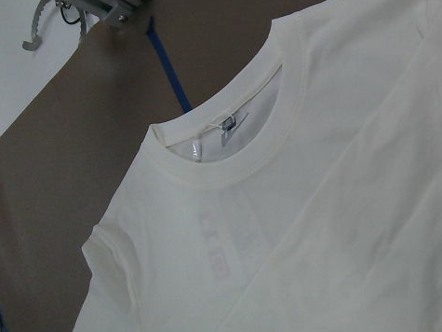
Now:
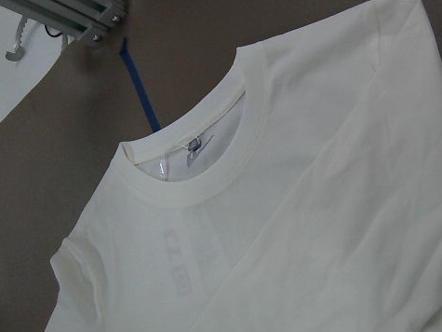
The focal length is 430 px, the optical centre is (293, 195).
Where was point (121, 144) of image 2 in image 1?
[151, 126]
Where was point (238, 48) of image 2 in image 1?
[274, 21]
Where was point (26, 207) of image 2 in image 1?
[53, 195]
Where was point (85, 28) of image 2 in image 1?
[110, 7]
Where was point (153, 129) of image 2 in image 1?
[184, 109]
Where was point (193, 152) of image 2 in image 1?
[227, 131]
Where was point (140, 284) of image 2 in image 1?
[175, 269]
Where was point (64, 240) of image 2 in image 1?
[95, 227]
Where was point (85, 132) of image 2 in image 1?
[112, 116]
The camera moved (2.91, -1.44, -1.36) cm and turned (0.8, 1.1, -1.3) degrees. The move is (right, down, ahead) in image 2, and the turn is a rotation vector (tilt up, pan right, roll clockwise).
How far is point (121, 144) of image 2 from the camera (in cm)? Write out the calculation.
Match in image 1: (151, 126)
Lens distortion: small
Corrected for the turn = (151, 126) rotated by (-0.8, -1.1, 1.3) degrees = (144, 128)
Disparity in x = 144 - 121 = 23 px
Pixels from centre = 144 - 293 = -149 px
Depth = (focal length · move right - pixels from centre · move ahead) / disparity = (430 · 2.91 - (-149) · (-1.36)) / 23 = (1251.3 - 202.64) / 23 = 1048.66 / 23 = 45.6 cm
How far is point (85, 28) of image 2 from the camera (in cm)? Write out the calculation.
Match in image 1: (110, 7)
Lens distortion: small
Corrected for the turn = (110, 7) rotated by (-0.8, -1.1, 1.3) degrees = (106, 8)
Disparity in x = 106 - 85 = 21 px
Pixels from centre = 106 - 293 = -187 px
Depth = (focal length · move right - pixels from centre · move ahead) / disparity = (430 · 2.91 - (-187) · (-1.36)) / 21 = (1251.3 - 254.32) / 21 = 996.98 / 21 = 47.5 cm
